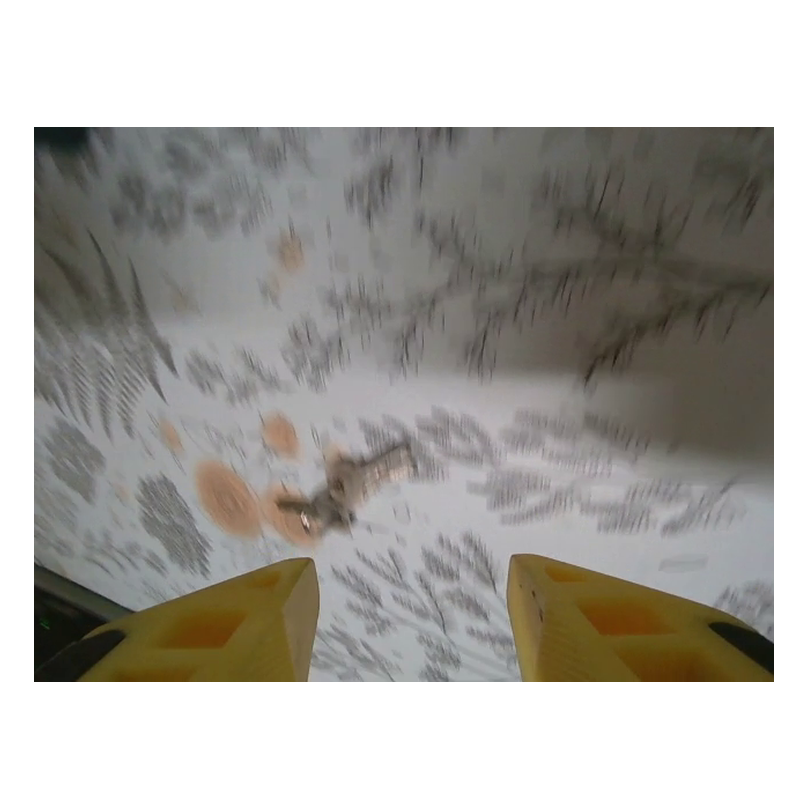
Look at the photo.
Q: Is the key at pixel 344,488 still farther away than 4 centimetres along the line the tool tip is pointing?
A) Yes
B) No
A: A
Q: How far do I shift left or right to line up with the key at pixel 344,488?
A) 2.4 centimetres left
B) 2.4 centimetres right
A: A
